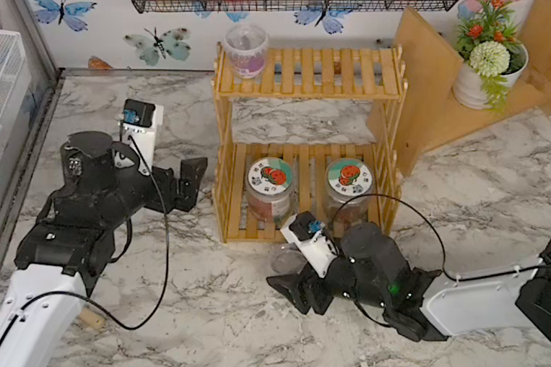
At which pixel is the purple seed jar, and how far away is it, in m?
(246, 43), 0.807 m
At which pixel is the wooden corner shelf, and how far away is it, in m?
(422, 112), 0.962 m
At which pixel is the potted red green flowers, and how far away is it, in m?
(488, 42), 0.961 m
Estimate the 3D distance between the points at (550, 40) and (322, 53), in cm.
50.4
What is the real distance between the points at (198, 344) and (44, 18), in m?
0.75
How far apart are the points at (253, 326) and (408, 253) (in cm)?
29.6
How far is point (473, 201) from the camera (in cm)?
102.1
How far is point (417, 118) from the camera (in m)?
0.98
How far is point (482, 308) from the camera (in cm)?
57.9
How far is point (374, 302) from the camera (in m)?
0.74
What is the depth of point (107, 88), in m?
1.22
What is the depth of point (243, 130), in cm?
113.2
